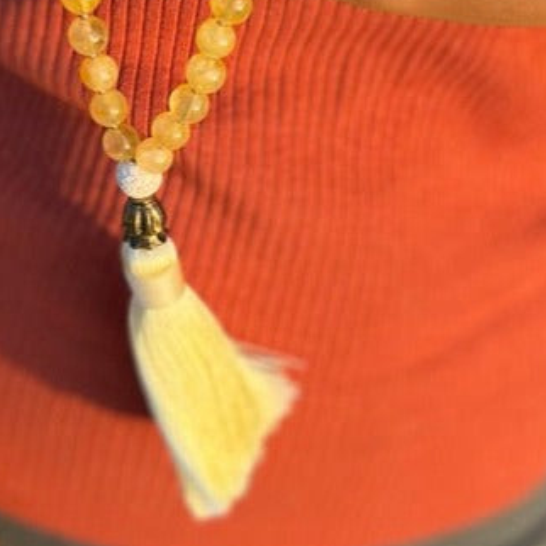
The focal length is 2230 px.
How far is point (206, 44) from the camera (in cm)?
37.9
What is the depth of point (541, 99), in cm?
42.7
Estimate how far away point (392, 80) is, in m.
0.408
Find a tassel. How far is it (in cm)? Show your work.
Pixel: (197, 372)
Endpoints: (133, 199), (241, 494)
Apparent size = √((241 − 133)² + (494 − 199)²) = 314 px
Actual size ≈ 6.0 cm
Distance from the camera = focal length × actual size / apparent size = 2230 × 6.0 / 314 = 42.6 cm
